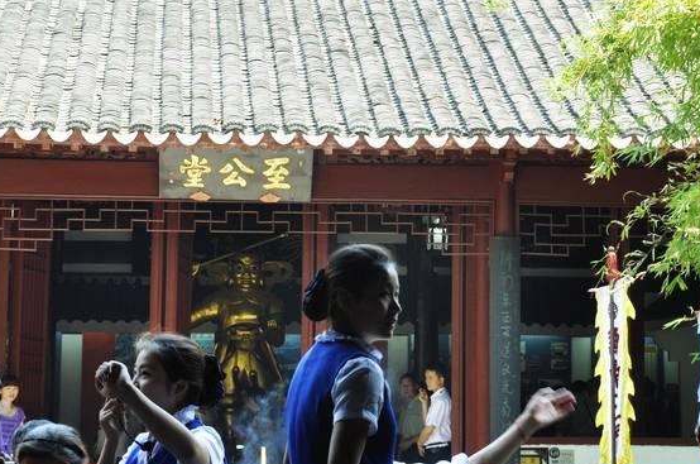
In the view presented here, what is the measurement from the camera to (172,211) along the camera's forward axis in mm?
10914

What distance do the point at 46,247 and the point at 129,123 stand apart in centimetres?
366

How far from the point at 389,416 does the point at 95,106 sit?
748 centimetres

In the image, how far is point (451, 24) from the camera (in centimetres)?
1237

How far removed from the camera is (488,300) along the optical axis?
1098 centimetres

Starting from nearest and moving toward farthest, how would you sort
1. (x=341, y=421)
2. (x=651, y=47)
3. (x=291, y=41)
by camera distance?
(x=341, y=421) < (x=651, y=47) < (x=291, y=41)

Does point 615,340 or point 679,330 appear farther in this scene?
point 679,330

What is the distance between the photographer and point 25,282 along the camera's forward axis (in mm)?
12503

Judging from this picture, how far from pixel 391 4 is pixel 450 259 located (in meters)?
2.51

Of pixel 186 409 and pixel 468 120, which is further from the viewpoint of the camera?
pixel 468 120

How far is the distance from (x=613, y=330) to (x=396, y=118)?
7.43ft

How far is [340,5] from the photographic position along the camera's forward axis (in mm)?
12733

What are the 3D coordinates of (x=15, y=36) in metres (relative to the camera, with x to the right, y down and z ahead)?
(-2.90, -1.70, 11.69)

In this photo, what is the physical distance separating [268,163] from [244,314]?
277cm

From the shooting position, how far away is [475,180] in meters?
10.9

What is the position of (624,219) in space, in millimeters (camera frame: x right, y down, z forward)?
(2302, -106, 11345)

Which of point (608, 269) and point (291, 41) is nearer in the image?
point (608, 269)

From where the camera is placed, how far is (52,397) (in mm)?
13820

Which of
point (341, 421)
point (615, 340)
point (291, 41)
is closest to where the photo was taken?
point (341, 421)

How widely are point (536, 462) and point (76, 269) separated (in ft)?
18.1

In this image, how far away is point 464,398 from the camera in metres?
11.1

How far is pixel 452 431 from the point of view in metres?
11.3

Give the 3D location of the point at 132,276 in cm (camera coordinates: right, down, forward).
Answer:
(-226, 46, 1404)
